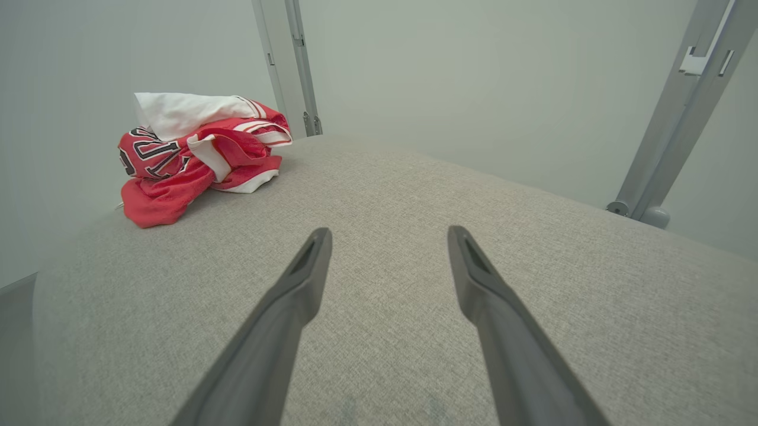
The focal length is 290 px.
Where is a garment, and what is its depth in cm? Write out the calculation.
Pixel: (219, 158)
Opposite edges: (126, 170), (270, 150)
Size in pixels = √((270 − 126)² + (170 − 150)²) = 145 px
True size ≈ 17.3 cm
Distance from the camera = focal length × true size / size in pixels = 290 × 17.3 / 145 = 34.6 cm
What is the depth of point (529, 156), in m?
0.592
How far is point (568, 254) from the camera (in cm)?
24.1
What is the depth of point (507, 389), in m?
0.063
